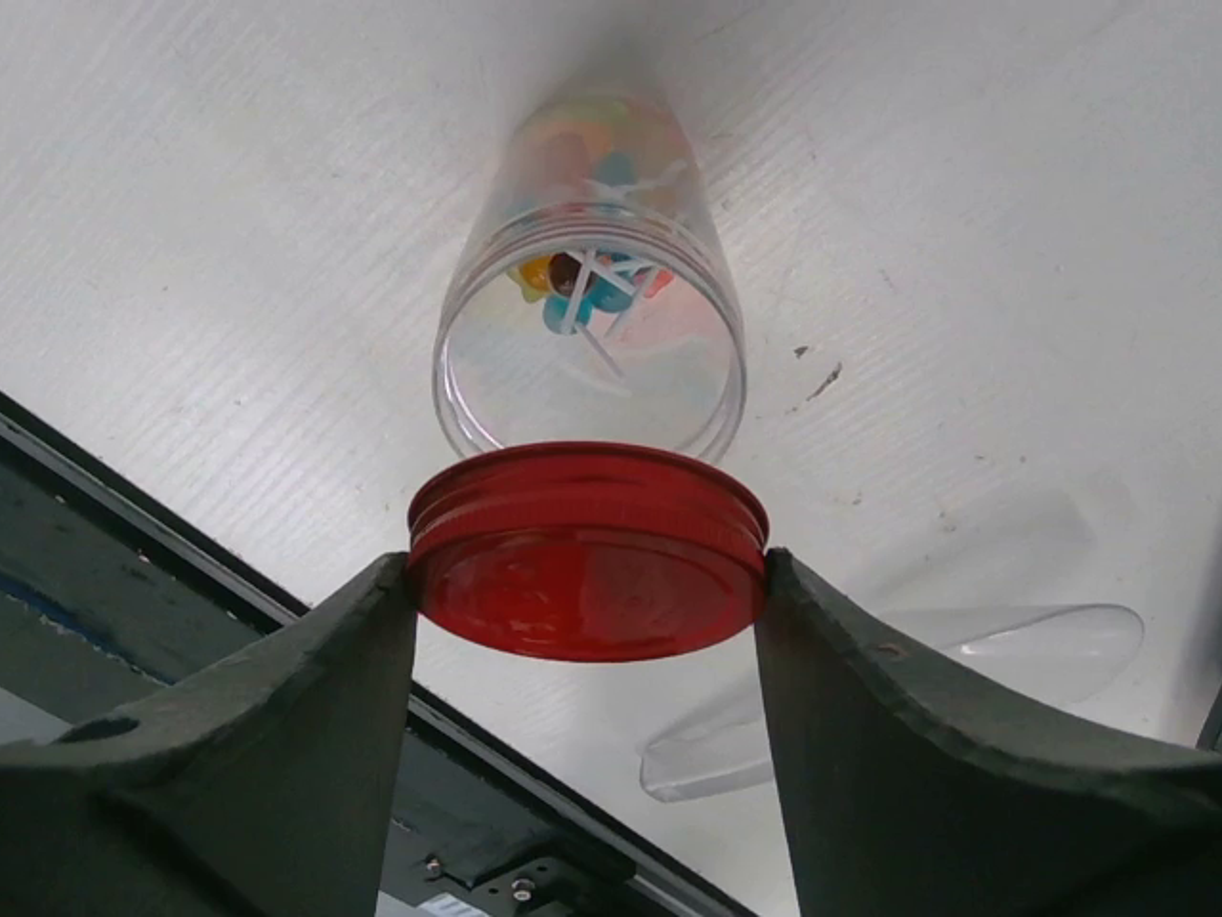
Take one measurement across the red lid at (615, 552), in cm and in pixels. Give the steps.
Real size ≈ 5.5 cm
Opposite edges: (411, 552), (762, 552)
Size in pixels = 762 − 411 = 351 px
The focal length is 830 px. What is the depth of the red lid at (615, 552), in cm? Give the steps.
Depth = focal length × real size ÷ size in pixels = 830 × 5.5 ÷ 351 = 13.0 cm
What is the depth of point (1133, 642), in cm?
29.3
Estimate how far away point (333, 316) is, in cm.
28.1
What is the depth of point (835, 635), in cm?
10.0
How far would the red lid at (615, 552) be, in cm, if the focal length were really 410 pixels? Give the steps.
Depth = focal length × real size ÷ size in pixels = 410 × 5.5 ÷ 351 = 6.4 cm
